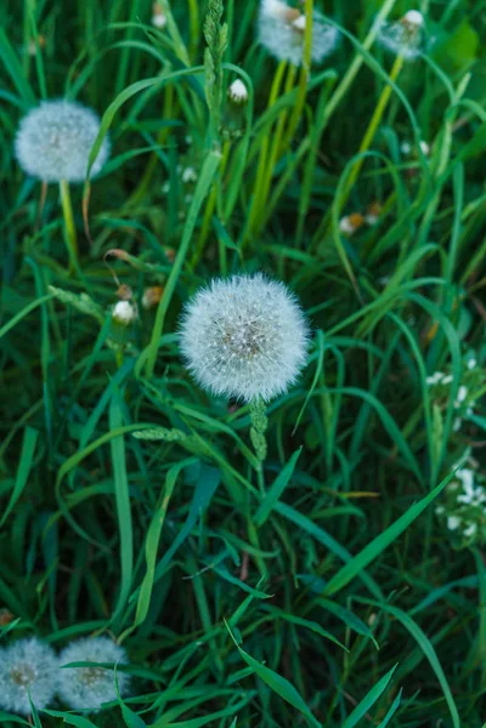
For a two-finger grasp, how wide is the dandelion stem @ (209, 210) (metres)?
0.003 m
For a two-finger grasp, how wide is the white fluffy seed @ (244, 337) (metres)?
0.044 m
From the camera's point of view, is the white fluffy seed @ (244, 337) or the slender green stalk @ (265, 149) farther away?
The slender green stalk
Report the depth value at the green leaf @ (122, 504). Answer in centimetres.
50.0 cm
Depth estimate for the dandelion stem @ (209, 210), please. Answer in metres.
0.548 m
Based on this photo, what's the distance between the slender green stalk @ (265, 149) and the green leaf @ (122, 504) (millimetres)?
178 mm
